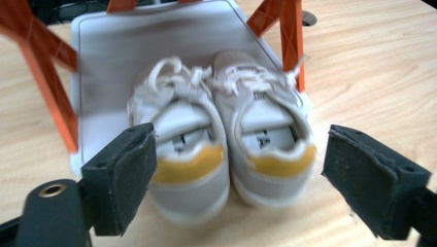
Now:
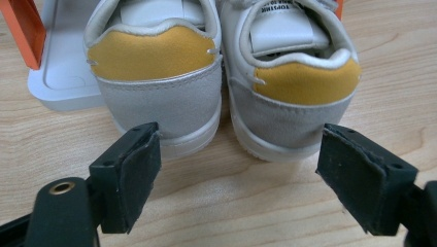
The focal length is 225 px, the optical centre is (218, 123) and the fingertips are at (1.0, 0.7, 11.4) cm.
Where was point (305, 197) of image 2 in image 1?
[294, 229]
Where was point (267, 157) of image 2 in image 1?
[262, 206]
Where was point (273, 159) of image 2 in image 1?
[266, 206]
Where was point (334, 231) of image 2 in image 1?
out of view
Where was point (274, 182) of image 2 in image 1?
[269, 223]
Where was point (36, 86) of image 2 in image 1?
[78, 167]
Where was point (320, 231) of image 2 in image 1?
out of view
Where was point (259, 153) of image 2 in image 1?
[256, 203]
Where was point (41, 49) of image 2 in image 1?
[77, 135]
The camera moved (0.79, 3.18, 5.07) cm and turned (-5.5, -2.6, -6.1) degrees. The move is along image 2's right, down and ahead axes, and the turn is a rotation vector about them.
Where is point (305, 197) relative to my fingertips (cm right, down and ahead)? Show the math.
Match in image 1: (294, 229)
Lens distortion: small, but there's too little parallax to triangulate reliably
Estimated depth ≈ 13.5 cm
Right of the camera = (x − centre x) × depth / focal length = (305 − 218) × 13.5 / 225 = 5.2 cm
Down from the camera = (y − centre y) × depth / focal length = (197 − 123) × 13.5 / 225 = 4.4 cm
From the fingertips = (right, down, depth) − fingertips = (5.2, 4.4, 13.5) − (1.0, 0.7, 11.4) = (4.2, 3.7, 2.1) cm
Between the fingers? no
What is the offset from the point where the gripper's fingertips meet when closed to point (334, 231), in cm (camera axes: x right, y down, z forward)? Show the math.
Match in image 1: out of view, so can't triangulate
Estimated depth ≈ 12.6 cm
Right of the camera = (x − centre x) × depth / focal length = (334 − 218) × 12.6 / 225 = 6.5 cm
Down from the camera = (y − centre y) × depth / focal length = (231 − 123) × 12.6 / 225 = 6.0 cm
From the fingertips = (right, down, depth) − fingertips = (6.5, 6.0, 12.6) − (1.0, 0.7, 11.4) = (5.5, 5.3, 1.2) cm
Between the fingers? no
